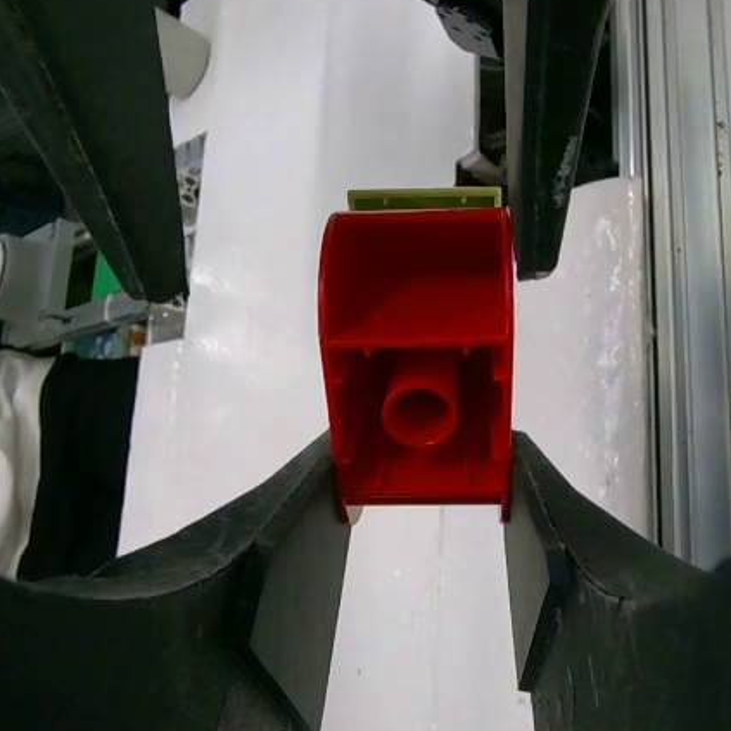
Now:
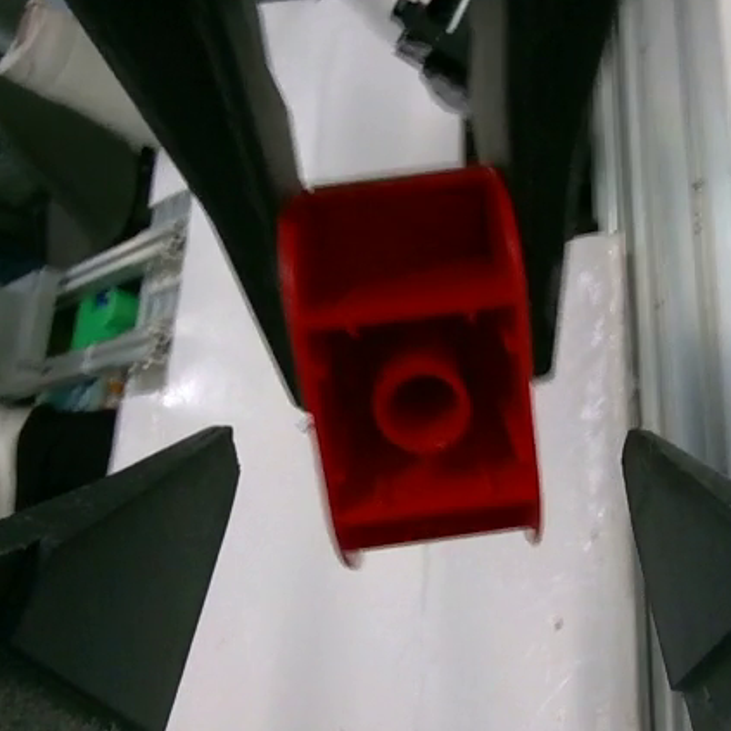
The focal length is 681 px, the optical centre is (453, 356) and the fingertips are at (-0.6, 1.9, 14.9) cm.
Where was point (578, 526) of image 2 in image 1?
[594, 471]
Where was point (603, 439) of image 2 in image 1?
[620, 386]
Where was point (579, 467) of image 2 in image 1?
[595, 414]
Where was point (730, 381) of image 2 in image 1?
out of view
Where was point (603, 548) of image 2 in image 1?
[618, 493]
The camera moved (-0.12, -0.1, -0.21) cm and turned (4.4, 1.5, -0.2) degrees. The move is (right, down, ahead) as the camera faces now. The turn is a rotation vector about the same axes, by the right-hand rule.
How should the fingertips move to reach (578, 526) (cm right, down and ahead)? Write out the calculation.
In image 1: (594, 471)
Lens distortion: small
Corrected for the turn = (594, 471) rotated by (-4.4, -1.5, 0.2) degrees = (577, 525)
Disparity in x = 577 - 578 = -1 px, too small to triangulate
Estimated depth ≈ 39.4 cm
Right of the camera = (x - centre x) * depth / focal length = (578 - 453) * 39.4 / 681 = 7.2 cm
Down from the camera = (y - centre y) * depth / focal length = (526 - 356) * 39.4 / 681 = 9.8 cm
Offset = (right, down, depth) - fingertips = (7.2, 9.8, 39.4) - (-0.6, 1.9, 14.9) = (7.8, 7.9, 24.5) cm
Would closing now pinch that exact spot? no
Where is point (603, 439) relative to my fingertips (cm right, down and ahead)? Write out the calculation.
In image 1: (620, 386)
Lens distortion: small
Corrected for the turn = (620, 386) rotated by (-4.4, -1.5, 0.2) degrees = (602, 439)
Disparity in x = 602 - 603 = -1 px, too small to triangulate
Estimated depth ≈ 39.6 cm
Right of the camera = (x - centre x) * depth / focal length = (603 - 453) * 39.6 / 681 = 8.7 cm
Down from the camera = (y - centre y) * depth / focal length = (439 - 356) * 39.6 / 681 = 4.8 cm
Offset = (right, down, depth) - fingertips = (8.7, 4.8, 39.6) - (-0.6, 1.9, 14.9) = (9.3, 2.9, 24.7) cm
Would closing now pinch that exact spot? no
